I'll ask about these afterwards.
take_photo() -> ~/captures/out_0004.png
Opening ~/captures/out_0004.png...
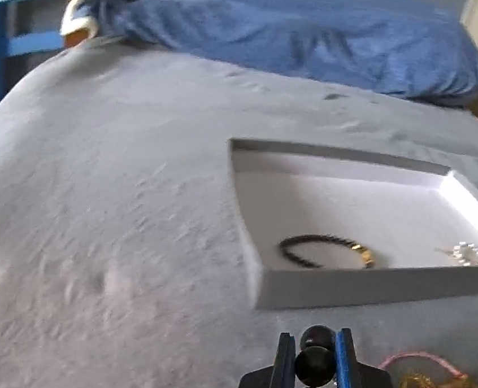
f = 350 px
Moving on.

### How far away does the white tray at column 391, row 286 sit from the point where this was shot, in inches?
Approximately 8.3 inches.

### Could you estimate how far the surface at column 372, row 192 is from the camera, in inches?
Approximately 14.3 inches.

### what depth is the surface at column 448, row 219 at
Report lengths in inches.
Approximately 13.5 inches.

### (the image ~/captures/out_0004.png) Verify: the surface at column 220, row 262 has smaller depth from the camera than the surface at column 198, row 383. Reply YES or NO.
NO.

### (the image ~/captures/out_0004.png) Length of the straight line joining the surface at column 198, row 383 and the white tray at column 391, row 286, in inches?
Approximately 5.5 inches.

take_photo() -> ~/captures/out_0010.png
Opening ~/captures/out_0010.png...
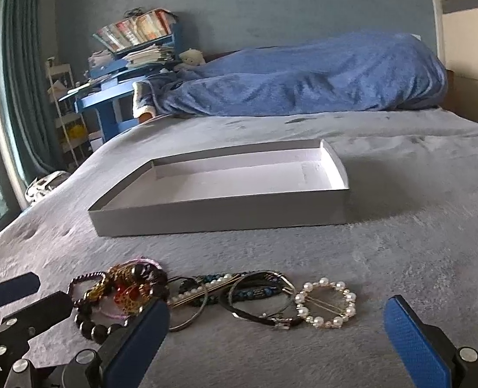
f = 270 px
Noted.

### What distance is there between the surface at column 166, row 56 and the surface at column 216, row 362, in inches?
Approximately 64.6 inches.

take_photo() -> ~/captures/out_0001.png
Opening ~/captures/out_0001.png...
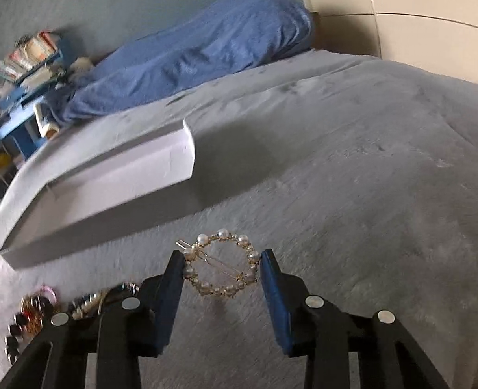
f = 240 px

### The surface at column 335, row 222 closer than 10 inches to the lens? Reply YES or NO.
YES.

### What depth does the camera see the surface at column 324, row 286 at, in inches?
Approximately 5.2 inches.

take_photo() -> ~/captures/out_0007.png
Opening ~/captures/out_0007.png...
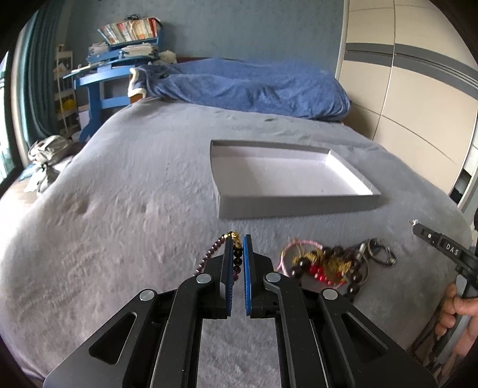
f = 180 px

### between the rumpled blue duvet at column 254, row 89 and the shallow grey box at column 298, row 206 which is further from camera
The rumpled blue duvet.

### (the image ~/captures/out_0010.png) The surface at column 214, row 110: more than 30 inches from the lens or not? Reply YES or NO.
YES.

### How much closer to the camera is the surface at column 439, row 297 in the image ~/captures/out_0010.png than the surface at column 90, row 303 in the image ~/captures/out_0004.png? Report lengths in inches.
2.7 inches.

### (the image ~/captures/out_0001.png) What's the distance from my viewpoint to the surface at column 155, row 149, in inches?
Approximately 14.5 inches.

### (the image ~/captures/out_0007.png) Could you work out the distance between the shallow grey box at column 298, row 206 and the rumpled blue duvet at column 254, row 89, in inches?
Approximately 37.7 inches.

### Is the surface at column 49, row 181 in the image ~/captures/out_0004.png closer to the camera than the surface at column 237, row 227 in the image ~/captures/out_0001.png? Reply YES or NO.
NO.

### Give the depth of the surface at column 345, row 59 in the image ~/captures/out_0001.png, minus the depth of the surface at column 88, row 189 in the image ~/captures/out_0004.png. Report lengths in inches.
13.2 inches.

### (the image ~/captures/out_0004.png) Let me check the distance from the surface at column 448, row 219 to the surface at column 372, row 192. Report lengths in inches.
Approximately 3.8 inches.

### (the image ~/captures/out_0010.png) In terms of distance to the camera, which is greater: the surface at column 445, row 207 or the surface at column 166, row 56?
The surface at column 166, row 56.

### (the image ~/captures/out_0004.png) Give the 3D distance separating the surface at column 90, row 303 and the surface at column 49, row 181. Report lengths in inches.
Approximately 6.5 inches.

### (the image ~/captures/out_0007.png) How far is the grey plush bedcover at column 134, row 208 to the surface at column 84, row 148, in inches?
Approximately 13.3 inches.

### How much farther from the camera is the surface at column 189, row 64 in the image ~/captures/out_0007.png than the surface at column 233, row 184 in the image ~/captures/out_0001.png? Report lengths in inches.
31.4 inches.

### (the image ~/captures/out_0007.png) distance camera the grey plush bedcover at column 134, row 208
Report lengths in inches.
Approximately 8.7 inches.

